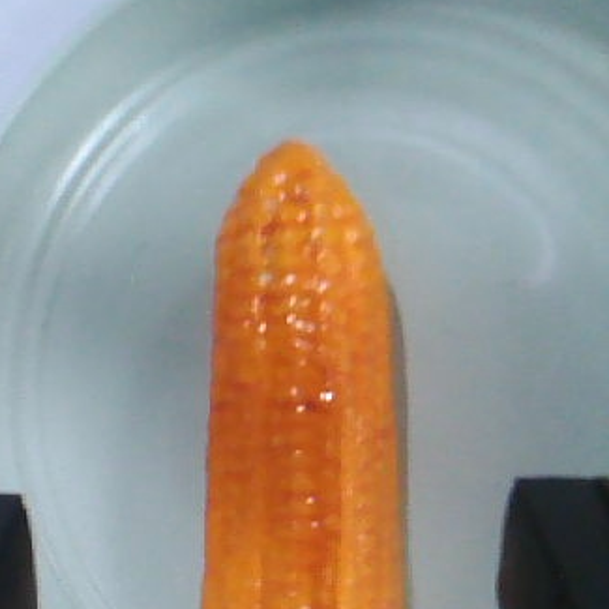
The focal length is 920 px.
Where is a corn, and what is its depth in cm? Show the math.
Position in the image: (308, 439)
Opposite edges: (208, 457), (403, 457)
Span in pixels = 403 − 208 = 195 px
True span ≈ 4.0 cm
Distance from the camera = focal length × true span / span in pixels = 920 × 4.0 / 195 = 18.9 cm
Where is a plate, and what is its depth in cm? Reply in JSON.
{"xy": [589, 250], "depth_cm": 20.2}
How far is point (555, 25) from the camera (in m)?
0.200
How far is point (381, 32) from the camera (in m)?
0.220
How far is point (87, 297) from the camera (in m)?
0.242
